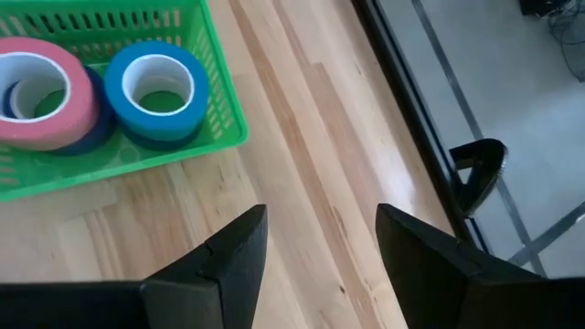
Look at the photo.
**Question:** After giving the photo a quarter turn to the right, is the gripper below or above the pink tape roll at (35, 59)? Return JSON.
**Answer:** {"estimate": "below"}

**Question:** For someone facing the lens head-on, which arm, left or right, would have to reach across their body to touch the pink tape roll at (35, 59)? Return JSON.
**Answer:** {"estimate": "left"}

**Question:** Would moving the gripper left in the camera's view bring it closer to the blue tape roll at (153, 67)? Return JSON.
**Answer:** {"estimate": "yes"}

